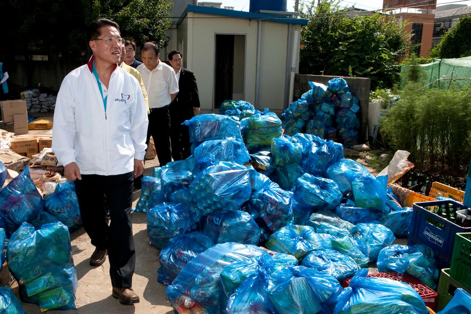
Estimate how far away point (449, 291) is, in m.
2.594
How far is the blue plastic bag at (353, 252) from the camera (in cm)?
318.8
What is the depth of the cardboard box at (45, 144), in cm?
616.0
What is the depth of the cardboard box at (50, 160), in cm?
530.9
